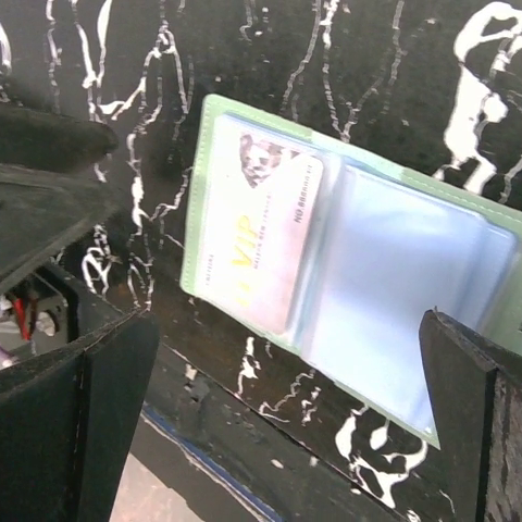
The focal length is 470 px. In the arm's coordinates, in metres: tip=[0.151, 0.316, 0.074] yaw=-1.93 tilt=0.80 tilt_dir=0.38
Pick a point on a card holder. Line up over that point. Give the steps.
Card holder: pixel (337, 244)
Where the gripper would land: (360, 278)
Error right in the picture ≈ -0.010 m
Error up in the picture ≈ 0.012 m
Picture right, in the arm's axes = (cos(yaw), sin(yaw)) = (cos(-1.93), sin(-1.93)) = (-0.352, -0.936)
Picture up, in the arm's axes = (-sin(yaw), cos(yaw)) = (0.936, -0.352)
Move = error right × picture right + error up × picture up = -0.010 × (-0.352, -0.936) + 0.012 × (0.936, -0.352) = (0.015, 0.005) m
Goal = tip + move = (0.151, 0.316) + (0.015, 0.005) = (0.166, 0.321) m
Length of the move = √(0.015² + 0.005²) = 0.016 m
Lined up already (within 0.02 m)? 0.016 < 0.02, so yes
